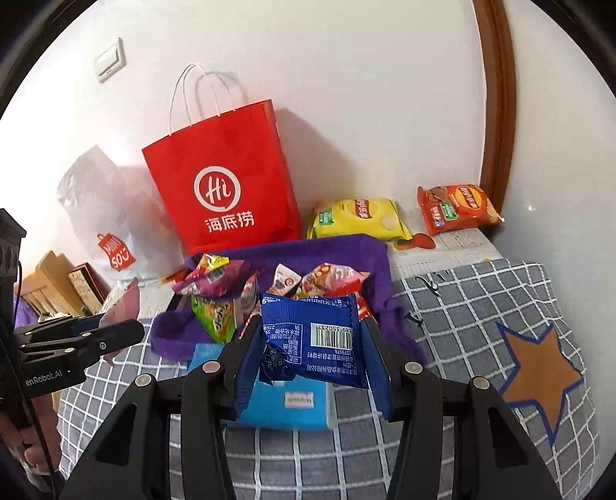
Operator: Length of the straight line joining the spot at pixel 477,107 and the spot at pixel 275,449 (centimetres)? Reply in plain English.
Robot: A string stretched from the spot at pixel 477,107 to the spot at pixel 275,449 would measure 68.6 centimetres.
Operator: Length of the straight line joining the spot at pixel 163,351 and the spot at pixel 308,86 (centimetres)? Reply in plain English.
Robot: A string stretched from the spot at pixel 163,351 to the spot at pixel 308,86 would measure 49.5 centimetres.
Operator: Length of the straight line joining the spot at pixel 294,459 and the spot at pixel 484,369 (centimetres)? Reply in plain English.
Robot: A string stretched from the spot at pixel 294,459 to the spot at pixel 484,369 would measure 23.6 centimetres.
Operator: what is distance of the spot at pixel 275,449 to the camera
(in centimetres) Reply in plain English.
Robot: Along the camera's viewing axis, the spot at pixel 275,449 is 19.0 centimetres out.
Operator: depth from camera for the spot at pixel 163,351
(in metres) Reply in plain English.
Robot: From the viewpoint of this photo, the spot at pixel 163,351 is 0.277 metres away.
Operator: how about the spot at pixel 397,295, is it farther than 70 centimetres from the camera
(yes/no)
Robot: No.
